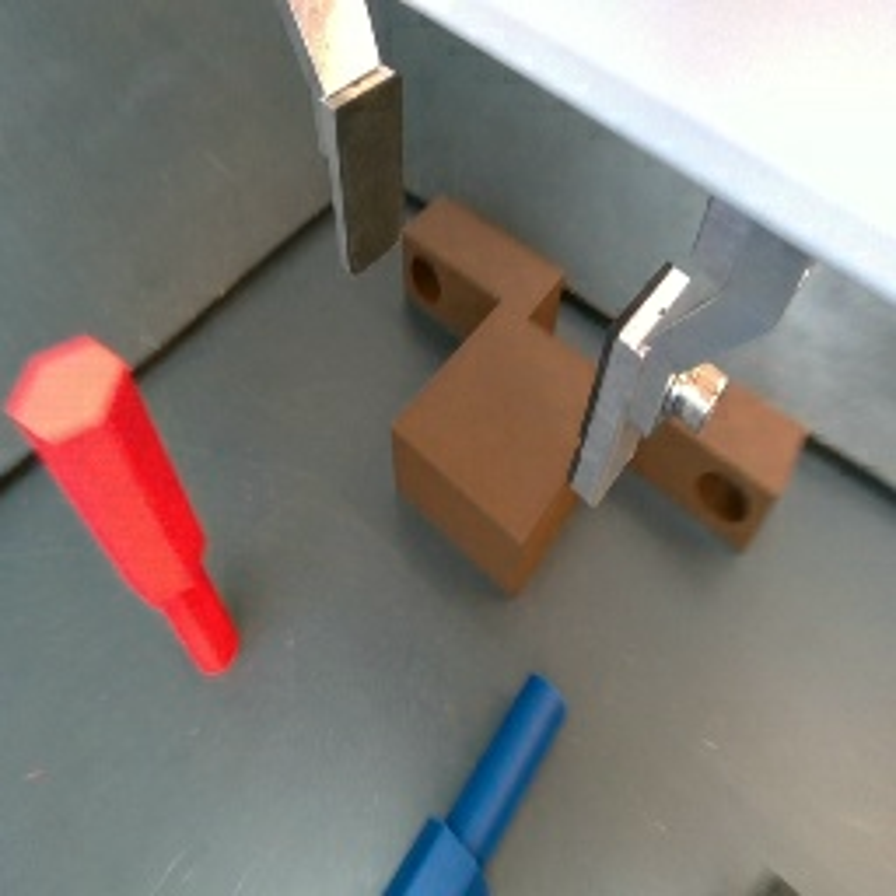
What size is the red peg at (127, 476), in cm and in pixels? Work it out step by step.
True size ≈ 9.2 cm
Endpoints: (42, 355), (234, 626)
Apparent size = sqrt((234 - 42)^2 + (626 - 355)^2) = 332 px
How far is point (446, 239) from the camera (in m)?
0.258
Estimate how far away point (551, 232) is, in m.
0.283
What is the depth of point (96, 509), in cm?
12.5
